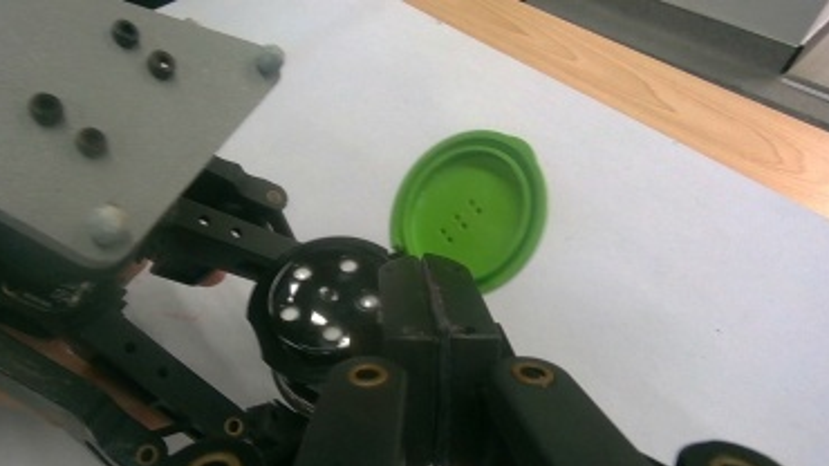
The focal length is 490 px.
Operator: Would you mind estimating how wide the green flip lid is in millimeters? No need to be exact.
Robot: Around 37 mm.
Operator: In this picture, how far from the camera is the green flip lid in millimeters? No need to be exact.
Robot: Around 118 mm.
